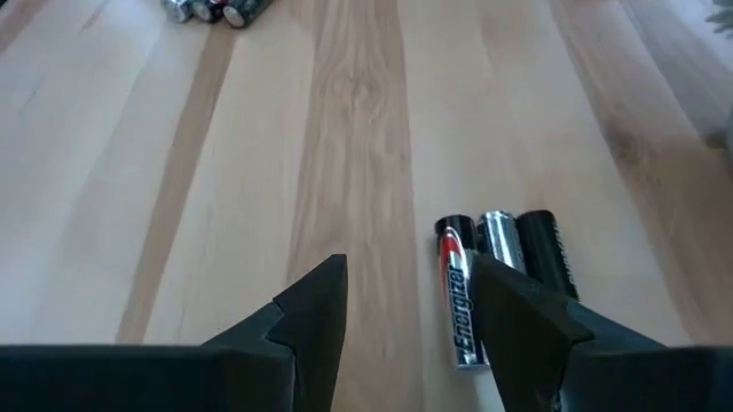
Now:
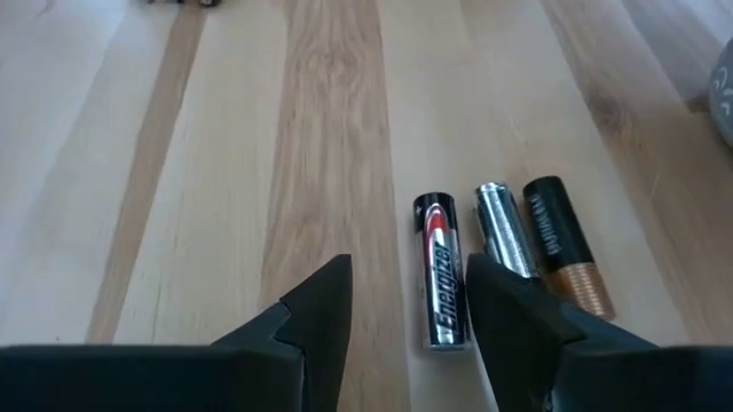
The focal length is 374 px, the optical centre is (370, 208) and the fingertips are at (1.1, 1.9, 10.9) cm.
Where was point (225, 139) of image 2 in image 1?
[251, 159]
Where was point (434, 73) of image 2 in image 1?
[456, 102]
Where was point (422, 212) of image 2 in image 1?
[439, 236]
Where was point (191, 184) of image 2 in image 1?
[219, 202]
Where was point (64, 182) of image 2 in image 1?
[98, 193]
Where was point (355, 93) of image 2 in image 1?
[378, 119]
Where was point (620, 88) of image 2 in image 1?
[637, 121]
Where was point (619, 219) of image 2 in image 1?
[634, 254]
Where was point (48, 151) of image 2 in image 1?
[84, 163]
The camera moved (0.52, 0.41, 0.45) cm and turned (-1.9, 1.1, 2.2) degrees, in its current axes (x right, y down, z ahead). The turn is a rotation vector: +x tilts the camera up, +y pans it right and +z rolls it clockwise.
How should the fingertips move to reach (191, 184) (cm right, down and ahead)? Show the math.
Same point in image 1: (219, 202)
Lens distortion: small
Without the rotation = (219, 202) rotated by (1.9, -1.1, -2.2) degrees = (210, 195)
Disparity in x = 210 - 191 = 19 px
Pixels from centre = 210 - 370 = -160 px
Depth = (focal length * move right - pixels from centre * move ahead) / disparity = (374 * 0.52 - (-160) * 0.45) / 19 = (194.48 - (-72)) / 19 = 266.48 / 19 = 14.0 cm
Right of the camera = (x - centre x) * depth / focal length = (191 - 370) * 14.0 / 374 = -6.7 cm
Down from the camera = (y - centre y) * depth / focal length = (184 - 208) * 14.0 / 374 = -0.9 cm
Offset = (right, down, depth) - fingertips = (-6.7, -0.9, 14.0) - (1.1, 1.9, 10.9) = (-7.8, -2.8, 3.1) cm
If I closed now, would that point be between the fingertips? no
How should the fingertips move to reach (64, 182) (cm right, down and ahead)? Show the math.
Same point in image 1: (98, 193)
Lens distortion: small
Without the rotation = (98, 193) rotated by (1.9, -1.1, -2.2) degrees = (86, 191)
Disparity in x = 86 - 64 = 22 px
Pixels from centre = 86 - 370 = -284 px
Depth = (focal length * move right - pixels from centre * move ahead) / disparity = (374 * 0.52 - (-284) * 0.45) / 22 = (194.48 - (-127.8)) / 22 = 322.28 / 22 = 14.6 cm
Right of the camera: about -12.1 cm
Down from the camera: about -1.0 cm
Offset = (right, down, depth) - fingertips = (-12.1, -1.0, 14.6) - (1.1, 1.9, 10.9) = (-13.2, -2.9, 3.7) cm
If I closed now, would that point be between the fingertips? no
